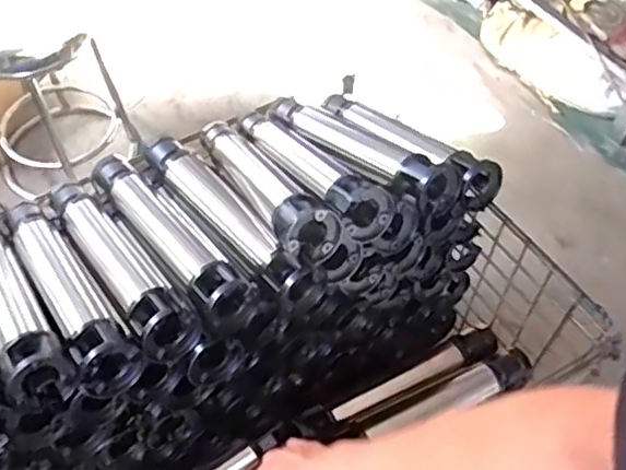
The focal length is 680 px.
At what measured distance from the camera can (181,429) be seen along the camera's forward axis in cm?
93.0

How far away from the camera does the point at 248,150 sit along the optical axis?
102.3 centimetres

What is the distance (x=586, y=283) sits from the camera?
72.13 inches

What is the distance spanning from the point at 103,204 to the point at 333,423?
46.9 cm

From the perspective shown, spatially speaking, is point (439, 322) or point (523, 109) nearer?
point (439, 322)

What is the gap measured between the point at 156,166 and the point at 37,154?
0.991 metres

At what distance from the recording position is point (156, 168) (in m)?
1.009

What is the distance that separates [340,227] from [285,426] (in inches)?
13.09

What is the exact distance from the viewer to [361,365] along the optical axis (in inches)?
45.13

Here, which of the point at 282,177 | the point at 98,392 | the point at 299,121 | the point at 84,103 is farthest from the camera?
the point at 84,103

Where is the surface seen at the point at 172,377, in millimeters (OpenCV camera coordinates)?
(-175, 177, 848)

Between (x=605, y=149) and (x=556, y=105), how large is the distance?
0.208m

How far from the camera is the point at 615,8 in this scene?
2.243 meters

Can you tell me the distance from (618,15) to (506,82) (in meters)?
0.419

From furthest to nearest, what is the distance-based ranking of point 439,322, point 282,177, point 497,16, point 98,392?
point 497,16 > point 439,322 > point 282,177 > point 98,392

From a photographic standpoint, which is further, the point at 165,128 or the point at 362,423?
the point at 165,128

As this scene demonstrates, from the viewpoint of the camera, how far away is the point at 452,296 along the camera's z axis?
1190 mm

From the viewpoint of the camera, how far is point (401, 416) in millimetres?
1034

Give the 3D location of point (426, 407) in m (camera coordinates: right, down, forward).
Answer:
(0.174, 0.264, 1.044)

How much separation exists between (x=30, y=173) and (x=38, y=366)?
1.331 metres

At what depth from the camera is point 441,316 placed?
124.0 cm

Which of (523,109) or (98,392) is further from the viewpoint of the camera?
(523,109)

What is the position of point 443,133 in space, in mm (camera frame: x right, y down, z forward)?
(430, -335, 2255)
